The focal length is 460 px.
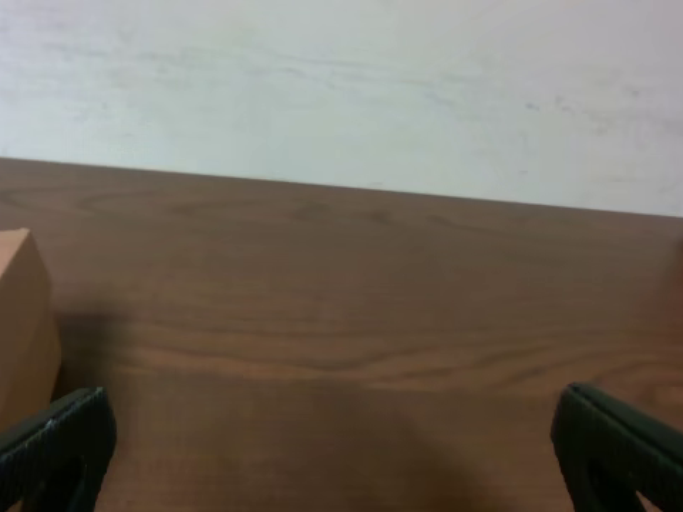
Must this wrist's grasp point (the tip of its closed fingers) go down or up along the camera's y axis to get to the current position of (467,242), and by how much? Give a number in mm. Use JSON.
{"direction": "up", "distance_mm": 50}

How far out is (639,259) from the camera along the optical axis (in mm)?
541

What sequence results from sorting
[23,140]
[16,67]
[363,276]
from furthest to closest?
[23,140]
[16,67]
[363,276]

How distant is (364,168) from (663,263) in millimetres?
369

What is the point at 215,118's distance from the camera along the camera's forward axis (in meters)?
0.561

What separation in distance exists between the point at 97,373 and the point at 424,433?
0.220 meters

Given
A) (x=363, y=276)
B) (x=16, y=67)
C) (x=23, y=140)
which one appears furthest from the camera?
(x=23, y=140)

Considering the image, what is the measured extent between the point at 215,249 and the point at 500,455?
30.5 cm

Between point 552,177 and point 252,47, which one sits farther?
point 552,177

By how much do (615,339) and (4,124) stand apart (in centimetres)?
70.8

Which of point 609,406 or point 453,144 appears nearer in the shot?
point 609,406

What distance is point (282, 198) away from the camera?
0.568m

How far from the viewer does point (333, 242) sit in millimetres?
490

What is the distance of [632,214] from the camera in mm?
658

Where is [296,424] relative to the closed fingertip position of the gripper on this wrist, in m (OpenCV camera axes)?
(-0.026, 0.072, 0.196)

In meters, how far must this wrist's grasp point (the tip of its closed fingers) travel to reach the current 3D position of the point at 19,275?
0.220

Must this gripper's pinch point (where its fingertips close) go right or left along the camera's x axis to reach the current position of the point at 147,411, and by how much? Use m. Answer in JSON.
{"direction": "left", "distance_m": 0.119}

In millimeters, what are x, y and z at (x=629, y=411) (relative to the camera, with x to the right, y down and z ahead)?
(49, 26, 79)

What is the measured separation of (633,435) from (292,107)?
54.1cm

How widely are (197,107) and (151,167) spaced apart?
0.337 feet

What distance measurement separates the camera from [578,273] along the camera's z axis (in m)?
0.495

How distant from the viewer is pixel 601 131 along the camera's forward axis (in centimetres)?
59.5

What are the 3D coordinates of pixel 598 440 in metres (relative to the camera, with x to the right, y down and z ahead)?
(0.045, 0.032, 0.082)

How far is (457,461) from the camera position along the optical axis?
283 mm

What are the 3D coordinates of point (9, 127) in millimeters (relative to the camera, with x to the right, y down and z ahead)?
(-410, -159, 554)

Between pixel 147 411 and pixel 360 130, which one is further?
pixel 360 130

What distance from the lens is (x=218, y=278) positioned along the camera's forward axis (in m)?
0.413
